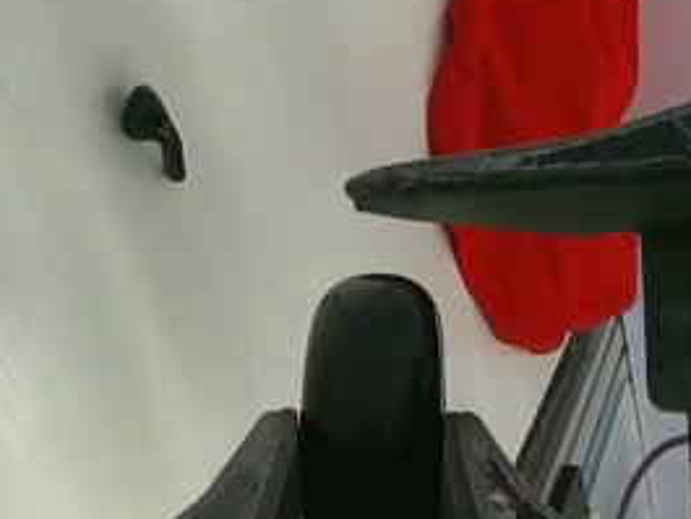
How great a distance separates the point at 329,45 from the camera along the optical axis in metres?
0.411

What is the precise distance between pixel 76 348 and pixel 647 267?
148 mm

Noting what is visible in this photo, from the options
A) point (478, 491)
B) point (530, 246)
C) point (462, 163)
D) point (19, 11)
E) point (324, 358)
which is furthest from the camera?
point (530, 246)

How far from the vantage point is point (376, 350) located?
5.51 inches

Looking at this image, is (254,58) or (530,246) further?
(530,246)

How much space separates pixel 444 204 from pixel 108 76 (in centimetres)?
14.4

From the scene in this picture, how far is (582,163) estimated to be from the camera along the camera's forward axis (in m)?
0.169

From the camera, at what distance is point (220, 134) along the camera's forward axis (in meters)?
0.336

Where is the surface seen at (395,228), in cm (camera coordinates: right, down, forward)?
(2.2, -1.4, 45.5)

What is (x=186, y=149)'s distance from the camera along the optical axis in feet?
1.048

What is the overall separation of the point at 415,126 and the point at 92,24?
0.225 m

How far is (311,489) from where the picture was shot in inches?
5.52

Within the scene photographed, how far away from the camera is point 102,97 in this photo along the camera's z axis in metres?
0.286

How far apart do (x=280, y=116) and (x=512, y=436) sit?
284mm

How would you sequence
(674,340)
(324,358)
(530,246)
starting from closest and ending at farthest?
(324,358)
(674,340)
(530,246)

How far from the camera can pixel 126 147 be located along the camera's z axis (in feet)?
0.966

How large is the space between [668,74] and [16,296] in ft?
1.947

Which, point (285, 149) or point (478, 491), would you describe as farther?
point (285, 149)

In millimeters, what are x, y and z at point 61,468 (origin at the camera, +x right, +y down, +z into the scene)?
(-73, 53, 261)

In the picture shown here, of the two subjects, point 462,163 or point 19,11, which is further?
point 19,11

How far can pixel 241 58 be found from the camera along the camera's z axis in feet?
1.153

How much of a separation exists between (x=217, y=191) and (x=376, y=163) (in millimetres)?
123

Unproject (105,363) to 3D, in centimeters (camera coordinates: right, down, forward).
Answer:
(-6.5, 2.9, 27.9)
